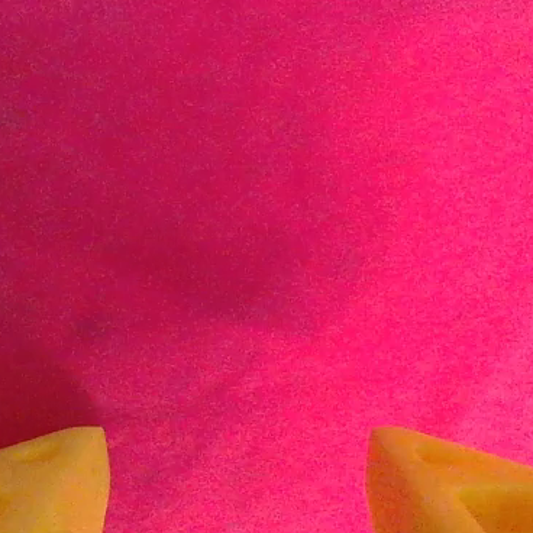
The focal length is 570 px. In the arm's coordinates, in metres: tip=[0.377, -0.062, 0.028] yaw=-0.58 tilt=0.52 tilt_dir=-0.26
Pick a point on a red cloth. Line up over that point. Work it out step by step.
Red cloth: at (239, 186)
Where the gripper would land: (202, 418)
Offset right in the picture ≈ 0.007 m
Offset up in the picture ≈ 0.043 m
Picture right, in the arm's axes = (cos(yaw), sin(yaw)) = (cos(-0.58), sin(-0.58)) = (0.836, -0.548)
Picture up, in the arm's axes = (-sin(yaw), cos(yaw)) = (0.548, 0.836)
Move = offset right × picture right + offset up × picture up = 0.007 × (0.836, -0.548) + 0.043 × (0.548, 0.836) = (0.029, 0.032) m
Goal = tip + move = (0.377, -0.062) + (0.029, 0.032) = (0.406, -0.030) m
Length of the move = √(0.029² + 0.032²) = 0.043 m
Lined up before moving (within 0.02 m)? 0.043 ≥ 0.02, so no
